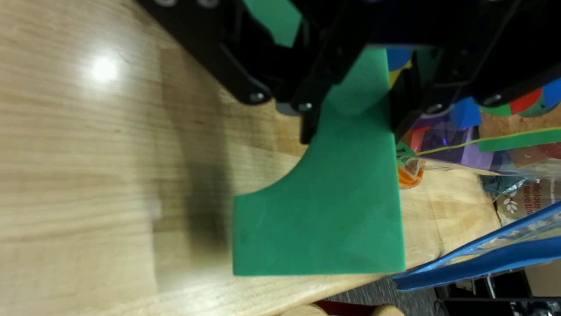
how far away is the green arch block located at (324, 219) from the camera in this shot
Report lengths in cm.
13.3 cm.
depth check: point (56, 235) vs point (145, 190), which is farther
Point (145, 190).
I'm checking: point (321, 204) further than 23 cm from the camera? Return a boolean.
False
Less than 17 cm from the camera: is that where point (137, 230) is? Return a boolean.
True
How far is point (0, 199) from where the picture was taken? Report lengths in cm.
10.3 cm.
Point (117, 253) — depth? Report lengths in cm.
12.3 cm.
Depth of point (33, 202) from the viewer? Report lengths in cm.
10.8 cm.
